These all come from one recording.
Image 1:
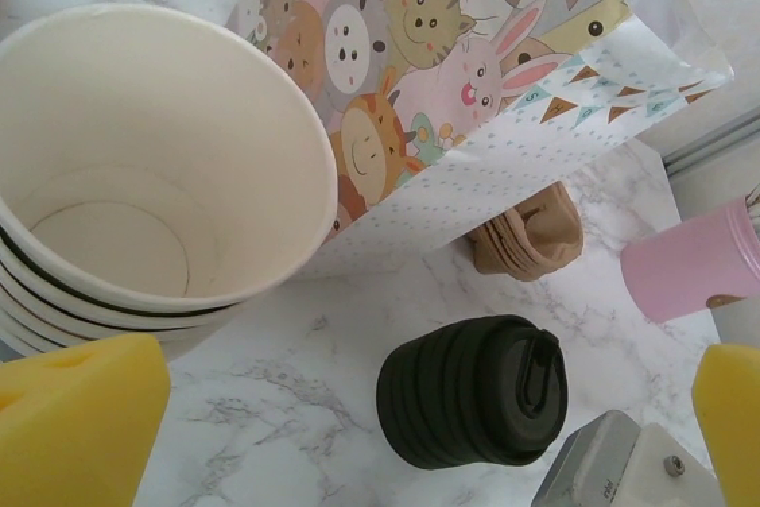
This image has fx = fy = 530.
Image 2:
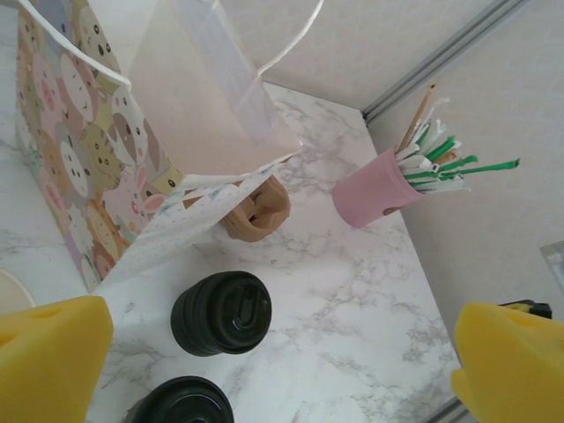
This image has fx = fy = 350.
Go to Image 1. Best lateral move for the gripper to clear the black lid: left.
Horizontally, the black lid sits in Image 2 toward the left.
